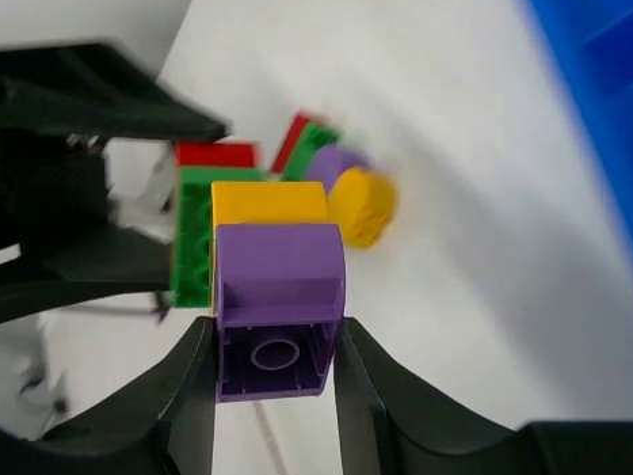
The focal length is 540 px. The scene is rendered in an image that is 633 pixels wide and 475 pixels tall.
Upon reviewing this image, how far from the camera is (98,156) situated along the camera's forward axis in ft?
0.84

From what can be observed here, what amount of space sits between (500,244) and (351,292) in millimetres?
133

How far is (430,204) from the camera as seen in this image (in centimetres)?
38.0

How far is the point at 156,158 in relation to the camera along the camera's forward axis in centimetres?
73.9

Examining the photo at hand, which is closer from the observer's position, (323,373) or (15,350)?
(323,373)

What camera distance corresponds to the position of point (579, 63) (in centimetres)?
22.5

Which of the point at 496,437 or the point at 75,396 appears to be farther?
the point at 75,396

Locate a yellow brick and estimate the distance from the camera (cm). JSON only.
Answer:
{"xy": [269, 201], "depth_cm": 14.7}

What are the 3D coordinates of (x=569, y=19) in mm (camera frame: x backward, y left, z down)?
(-238, -110, -94)

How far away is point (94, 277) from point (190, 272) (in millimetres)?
47

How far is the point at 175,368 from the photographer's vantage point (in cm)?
10.1

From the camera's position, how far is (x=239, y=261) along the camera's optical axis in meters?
0.13

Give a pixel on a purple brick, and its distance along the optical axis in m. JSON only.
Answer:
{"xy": [278, 276], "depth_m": 0.127}

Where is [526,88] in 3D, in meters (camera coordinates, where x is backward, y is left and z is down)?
(-0.334, -0.128, -0.091)

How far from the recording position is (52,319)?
42.84 inches

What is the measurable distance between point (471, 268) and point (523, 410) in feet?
0.30

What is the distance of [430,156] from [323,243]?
0.27 metres

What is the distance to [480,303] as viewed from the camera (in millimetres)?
340

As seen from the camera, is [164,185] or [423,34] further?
[164,185]
